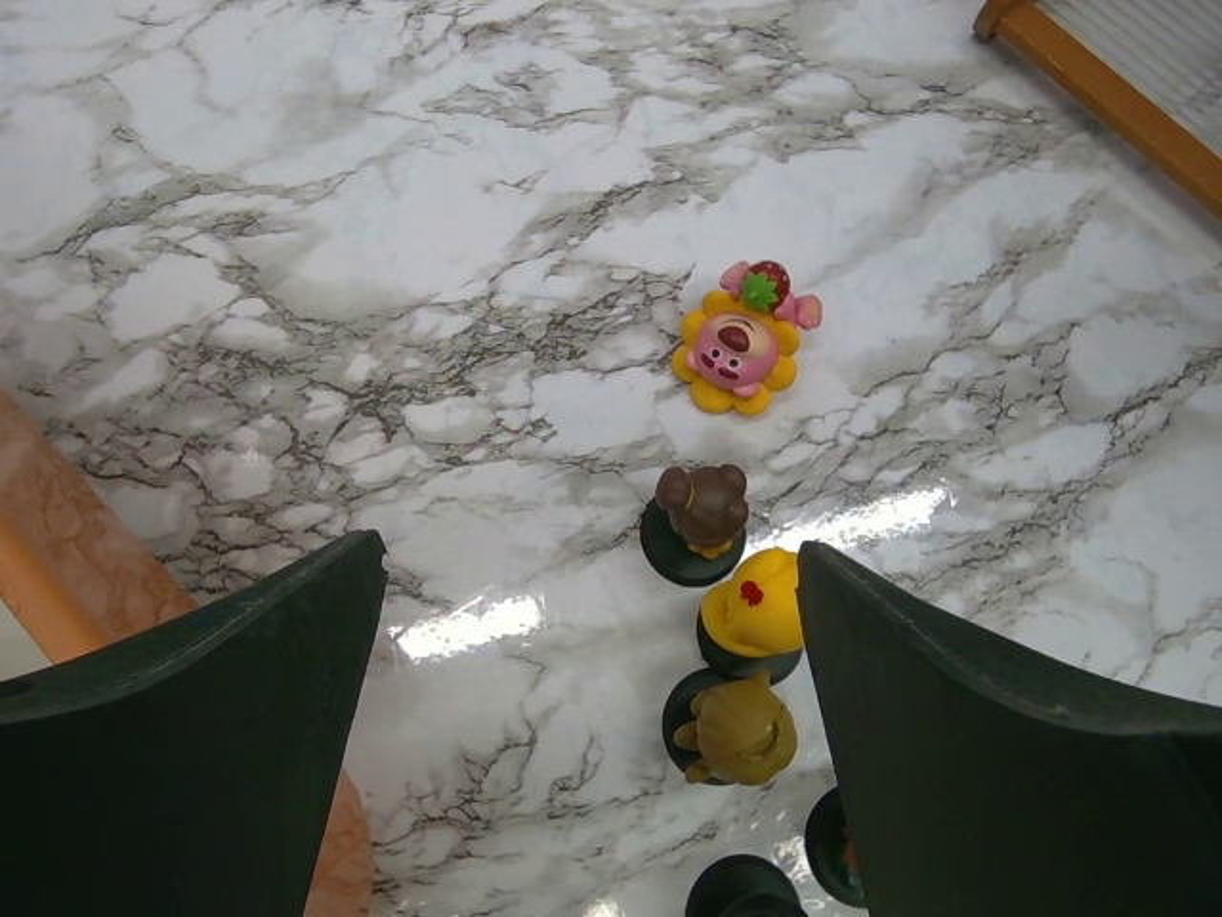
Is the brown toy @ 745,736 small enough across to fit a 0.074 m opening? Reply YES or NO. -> YES
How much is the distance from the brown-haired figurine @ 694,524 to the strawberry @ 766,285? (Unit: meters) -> 0.109
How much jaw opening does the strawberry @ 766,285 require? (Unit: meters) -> 0.020
